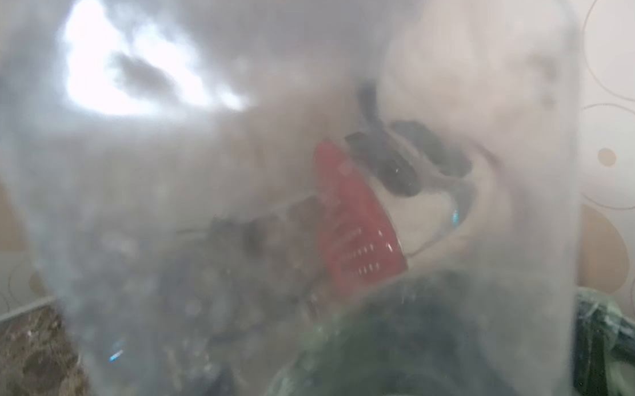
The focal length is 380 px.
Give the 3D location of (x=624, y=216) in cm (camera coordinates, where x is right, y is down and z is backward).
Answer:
(31.1, 1.8, -34.8)

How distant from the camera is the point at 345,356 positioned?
0.057 metres

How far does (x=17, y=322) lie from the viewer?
58.3 centimetres

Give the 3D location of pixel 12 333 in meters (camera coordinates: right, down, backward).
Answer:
(-0.377, 0.156, -0.569)

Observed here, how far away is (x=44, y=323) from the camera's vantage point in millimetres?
575

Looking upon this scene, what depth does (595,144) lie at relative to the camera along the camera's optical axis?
351 mm

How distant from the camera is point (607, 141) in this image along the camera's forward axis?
33.8cm

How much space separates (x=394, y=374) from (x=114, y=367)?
5.7 centimetres

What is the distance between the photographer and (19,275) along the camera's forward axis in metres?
0.637

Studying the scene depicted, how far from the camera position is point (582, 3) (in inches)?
12.38

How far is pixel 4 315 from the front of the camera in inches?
25.65

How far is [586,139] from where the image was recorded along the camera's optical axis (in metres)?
0.358

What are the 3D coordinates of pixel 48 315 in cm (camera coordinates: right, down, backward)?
(-34.7, 14.1, -58.5)
